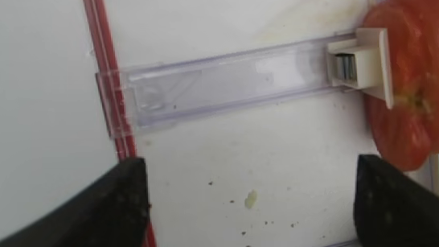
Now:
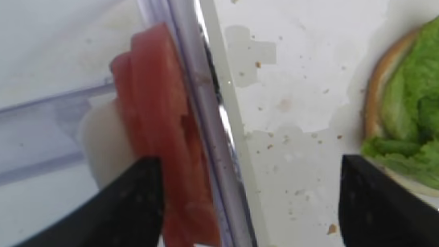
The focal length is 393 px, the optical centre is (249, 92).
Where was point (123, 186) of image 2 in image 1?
on the gripper
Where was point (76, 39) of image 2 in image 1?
[318, 2]
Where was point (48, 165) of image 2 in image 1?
[281, 97]
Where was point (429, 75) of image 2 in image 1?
out of view
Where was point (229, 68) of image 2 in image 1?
hidden
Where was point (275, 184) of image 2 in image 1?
out of view
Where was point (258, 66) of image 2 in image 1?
out of view
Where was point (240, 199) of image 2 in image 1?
hidden
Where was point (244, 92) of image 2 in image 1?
hidden
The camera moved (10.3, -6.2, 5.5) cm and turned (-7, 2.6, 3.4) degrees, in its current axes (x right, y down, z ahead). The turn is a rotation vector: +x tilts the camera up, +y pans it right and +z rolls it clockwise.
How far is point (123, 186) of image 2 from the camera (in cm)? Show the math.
In image 1: it moves with the camera, so can't triangulate
Depth ≈ 9.7 cm
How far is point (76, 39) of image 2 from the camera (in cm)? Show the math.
In image 1: (318, 2)
Lens distortion: small
Without the rotation = (318, 2) rotated by (7, -2.6, -3.4) degrees = (295, -53)
Disparity in x = 295 - 76 = 219 px
Pixels from centre = 295 - 249 = 46 px
Depth = (focal length * move right - pixels from centre * move ahead) / disparity = (393 * 10.3 - 46 * 5.5) / 219 = (4047.9 - 253) / 219 = 3794.9 / 219 = 17.3 cm
